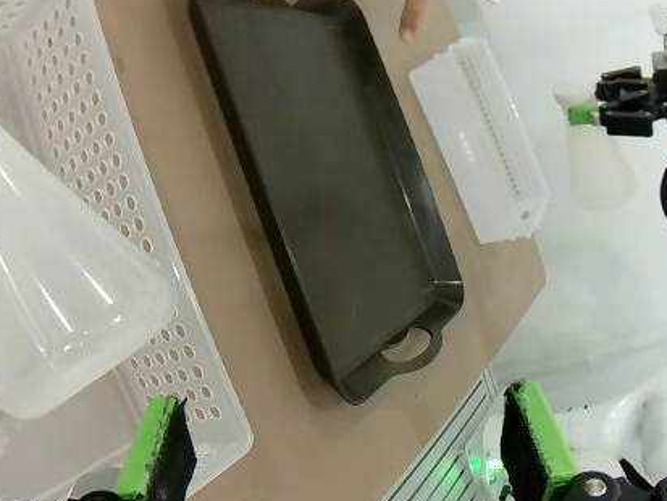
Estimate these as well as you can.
The surface at (41, 490) lies at roughly 10.5in from the camera.
Between the surface at (197, 123) and the surface at (462, 330), the one that lies farther from the camera is the surface at (462, 330).
The range from the camera to the surface at (52, 463) is 10.9in.
The depth of the surface at (327, 467) is 17.8in.
In the real scene, the surface at (530, 377) and the surface at (41, 490) are separated by 69.9in, point to point.
Measured from the camera, the farther of the surface at (530, 377) and the surface at (409, 89) is the surface at (530, 377).
Taking depth into account, the surface at (52, 463) and the surface at (409, 89) are 25.5in apart.
As the crow flies, the surface at (327, 467) to the surface at (462, 330) is 12.7in.
